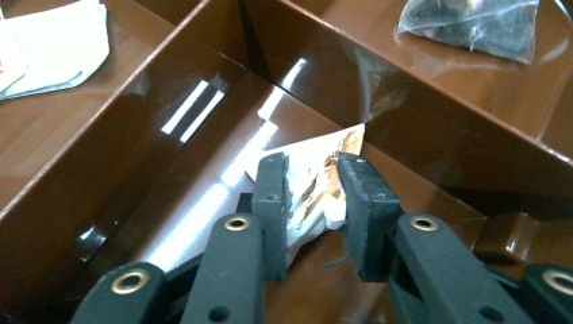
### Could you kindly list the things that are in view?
In view are a black gripper, a brown compartmented container, a crumpled white and golden-brown item, a clear plastic bag with dark contents, and some flat white items.

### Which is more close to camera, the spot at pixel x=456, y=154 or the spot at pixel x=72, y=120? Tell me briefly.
The spot at pixel x=456, y=154 is the nearer one.

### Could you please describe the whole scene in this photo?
A black two-fingered gripper is reaching into a shiny brown container that is split into compartments. Between its fingers is a crumpled white and golden-brown item that looks like a small packet. Other compartments hold a clear plastic bag with something dark inside and some flat white items.

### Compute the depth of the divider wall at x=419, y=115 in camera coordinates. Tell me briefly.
Around 0.09 m.

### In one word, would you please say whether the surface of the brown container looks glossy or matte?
Glossy

